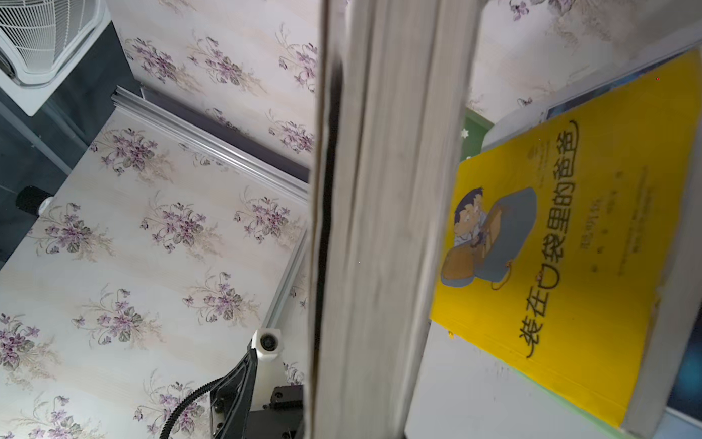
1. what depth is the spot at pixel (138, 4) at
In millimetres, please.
653 mm
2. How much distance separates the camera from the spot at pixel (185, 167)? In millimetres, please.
859 mm
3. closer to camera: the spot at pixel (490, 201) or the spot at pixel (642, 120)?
The spot at pixel (642, 120)
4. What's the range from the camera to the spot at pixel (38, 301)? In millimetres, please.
690 mm
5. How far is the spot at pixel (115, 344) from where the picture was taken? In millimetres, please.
715 mm
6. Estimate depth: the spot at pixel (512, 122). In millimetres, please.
309 mm
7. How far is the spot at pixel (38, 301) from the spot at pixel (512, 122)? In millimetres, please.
918 mm
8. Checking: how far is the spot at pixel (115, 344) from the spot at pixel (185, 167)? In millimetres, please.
414 mm
